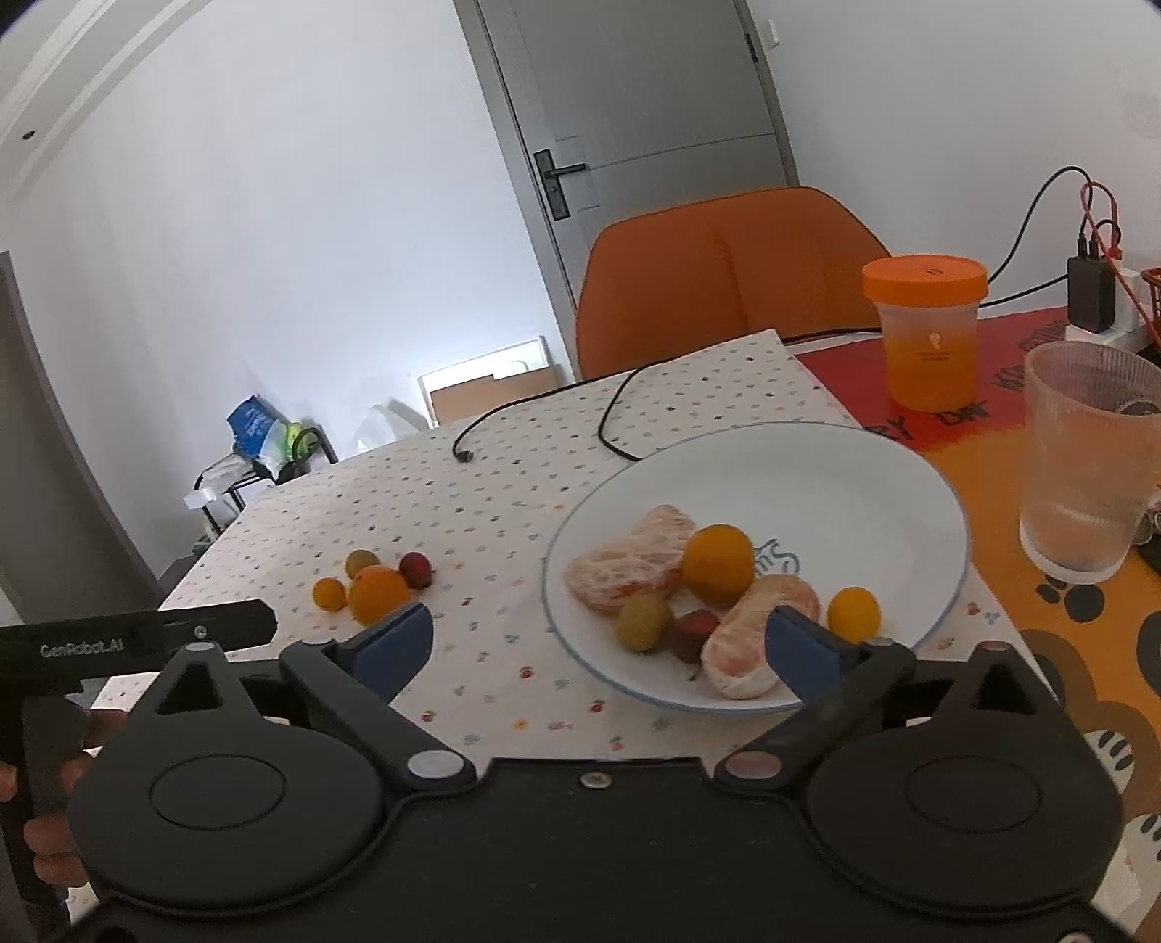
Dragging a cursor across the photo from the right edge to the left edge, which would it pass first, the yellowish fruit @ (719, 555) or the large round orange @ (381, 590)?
The yellowish fruit.
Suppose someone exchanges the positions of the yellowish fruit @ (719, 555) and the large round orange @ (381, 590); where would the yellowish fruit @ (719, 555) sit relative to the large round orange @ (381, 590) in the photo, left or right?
Left.
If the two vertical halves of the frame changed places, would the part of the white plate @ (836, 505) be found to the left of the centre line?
Yes.
